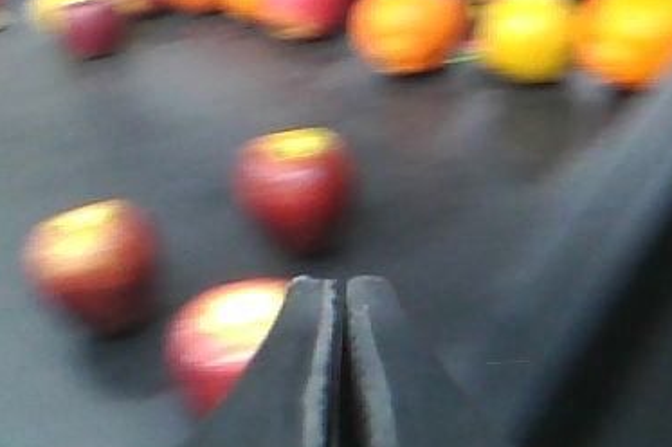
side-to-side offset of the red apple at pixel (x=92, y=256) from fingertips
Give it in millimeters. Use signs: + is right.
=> -141
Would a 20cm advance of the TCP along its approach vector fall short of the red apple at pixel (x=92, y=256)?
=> Yep
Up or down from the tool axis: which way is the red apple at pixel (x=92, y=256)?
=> down
